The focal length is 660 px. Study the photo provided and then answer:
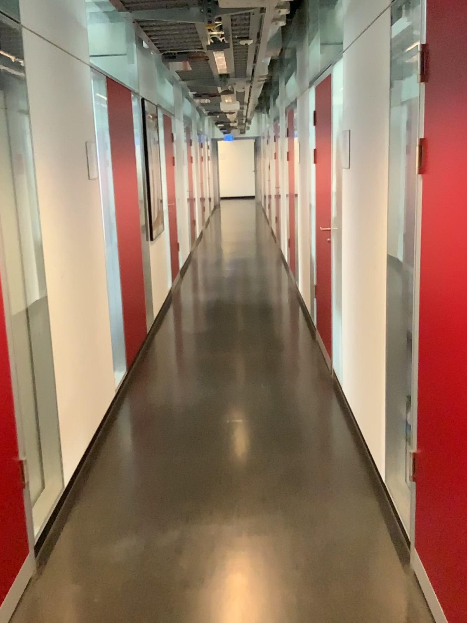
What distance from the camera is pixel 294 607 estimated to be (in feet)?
7.94

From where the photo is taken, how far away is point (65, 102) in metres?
3.36

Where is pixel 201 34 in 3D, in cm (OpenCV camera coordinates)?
(-21, -180, 425)

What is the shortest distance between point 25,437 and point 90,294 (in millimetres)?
1259

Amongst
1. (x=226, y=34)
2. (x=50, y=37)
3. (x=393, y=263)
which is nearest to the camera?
(x=393, y=263)

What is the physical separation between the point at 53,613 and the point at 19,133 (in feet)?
6.06

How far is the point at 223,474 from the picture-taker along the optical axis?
11.2 feet

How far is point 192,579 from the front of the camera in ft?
8.46

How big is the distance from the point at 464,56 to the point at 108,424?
9.98 ft

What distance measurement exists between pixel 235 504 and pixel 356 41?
2.26m

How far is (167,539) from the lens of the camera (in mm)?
2846

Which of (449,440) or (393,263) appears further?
(393,263)

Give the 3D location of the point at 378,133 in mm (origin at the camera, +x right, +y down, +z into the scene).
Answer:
(667, -821, 3059)

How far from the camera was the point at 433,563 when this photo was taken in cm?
221

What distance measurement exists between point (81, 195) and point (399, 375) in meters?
2.02

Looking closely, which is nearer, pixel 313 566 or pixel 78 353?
pixel 313 566

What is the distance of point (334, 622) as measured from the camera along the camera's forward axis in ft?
7.67

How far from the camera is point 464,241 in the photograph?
1855 millimetres

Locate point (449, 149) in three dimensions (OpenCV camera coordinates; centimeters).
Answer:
(62, -46, 190)

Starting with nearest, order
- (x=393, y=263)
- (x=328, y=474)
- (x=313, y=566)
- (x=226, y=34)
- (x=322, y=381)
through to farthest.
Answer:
1. (x=313, y=566)
2. (x=393, y=263)
3. (x=328, y=474)
4. (x=226, y=34)
5. (x=322, y=381)

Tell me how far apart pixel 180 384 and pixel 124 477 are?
1503 mm

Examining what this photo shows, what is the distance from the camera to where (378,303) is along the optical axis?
3.22 m

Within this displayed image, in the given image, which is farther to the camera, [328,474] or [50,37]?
[328,474]
